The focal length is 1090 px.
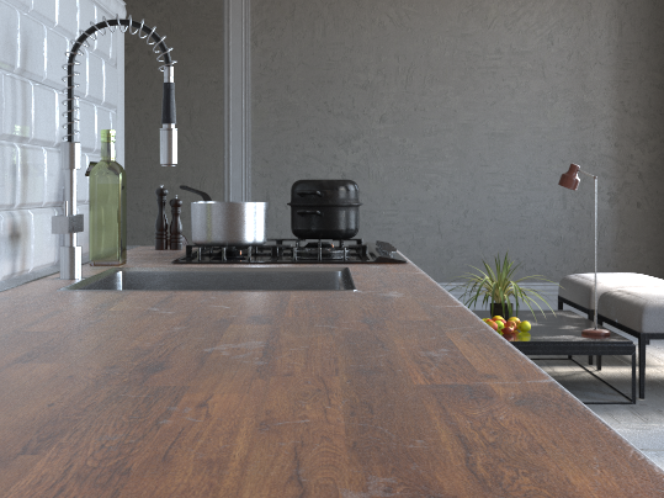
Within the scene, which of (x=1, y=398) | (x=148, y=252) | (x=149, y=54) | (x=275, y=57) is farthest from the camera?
(x=149, y=54)

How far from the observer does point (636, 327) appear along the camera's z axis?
5.32m

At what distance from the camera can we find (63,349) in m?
1.09

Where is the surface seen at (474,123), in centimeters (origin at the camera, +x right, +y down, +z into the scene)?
(108, -95, 821)

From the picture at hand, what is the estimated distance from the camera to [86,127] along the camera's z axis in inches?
96.7

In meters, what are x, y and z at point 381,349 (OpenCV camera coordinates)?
(0.05, 0.10, 1.10)

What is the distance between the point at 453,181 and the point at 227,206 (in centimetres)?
599

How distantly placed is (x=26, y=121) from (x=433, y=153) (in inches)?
253

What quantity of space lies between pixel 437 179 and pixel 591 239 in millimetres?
1247

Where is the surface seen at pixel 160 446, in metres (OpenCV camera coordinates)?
(-0.11, 0.12, 0.69)

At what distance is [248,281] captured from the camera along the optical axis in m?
2.17

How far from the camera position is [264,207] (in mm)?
2422

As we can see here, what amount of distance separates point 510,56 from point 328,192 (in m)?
5.86

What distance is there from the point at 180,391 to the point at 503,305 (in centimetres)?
475

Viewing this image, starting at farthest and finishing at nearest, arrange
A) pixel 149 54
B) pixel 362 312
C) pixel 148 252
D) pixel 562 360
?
1. pixel 149 54
2. pixel 562 360
3. pixel 148 252
4. pixel 362 312

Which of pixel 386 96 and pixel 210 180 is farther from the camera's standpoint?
pixel 210 180

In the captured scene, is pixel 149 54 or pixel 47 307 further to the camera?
pixel 149 54

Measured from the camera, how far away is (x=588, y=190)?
27.1 ft

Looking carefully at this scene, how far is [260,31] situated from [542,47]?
7.00ft

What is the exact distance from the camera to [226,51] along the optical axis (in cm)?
814

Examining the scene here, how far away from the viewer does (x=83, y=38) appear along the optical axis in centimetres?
190

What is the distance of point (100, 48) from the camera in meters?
2.61

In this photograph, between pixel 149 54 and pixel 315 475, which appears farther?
pixel 149 54
